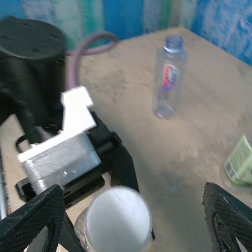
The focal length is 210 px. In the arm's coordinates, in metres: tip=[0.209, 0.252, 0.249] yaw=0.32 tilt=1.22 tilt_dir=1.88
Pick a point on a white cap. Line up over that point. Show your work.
White cap: pixel (119, 216)
Going straight down, the gripper lands at: (132, 215)
Gap right in the image: about -0.009 m
Gap up in the image: about 0.000 m
Image right, in the arm's axes = (cos(yaw), sin(yaw)) = (cos(0.32), sin(0.32)) = (0.949, 0.315)
Image up, in the arm's axes = (-sin(yaw), cos(yaw)) = (-0.315, 0.949)
Move = gap right * image right + gap up * image up = -0.009 * (0.949, 0.315) + 0.000 * (-0.315, 0.949) = (-0.009, -0.003) m
New position = tip + move = (0.209, 0.252) + (-0.009, -0.003) = (0.200, 0.249) m
Length of the move = sqrt((-0.009)^2 + (-0.003)^2) = 0.009 m
Lined up to begin with (within 0.02 m)? 0.009 < 0.02, so yes
